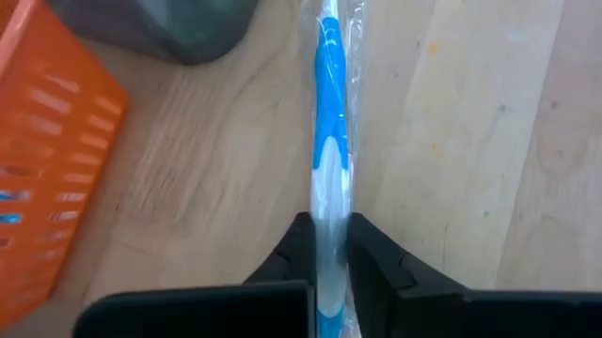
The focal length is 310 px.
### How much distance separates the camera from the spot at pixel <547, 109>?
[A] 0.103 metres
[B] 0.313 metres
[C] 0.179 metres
[A] 0.103 metres

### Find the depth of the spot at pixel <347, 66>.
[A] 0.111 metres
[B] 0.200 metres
[A] 0.111 metres

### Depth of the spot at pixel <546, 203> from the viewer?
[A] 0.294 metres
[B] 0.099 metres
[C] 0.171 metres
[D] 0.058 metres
[B] 0.099 metres

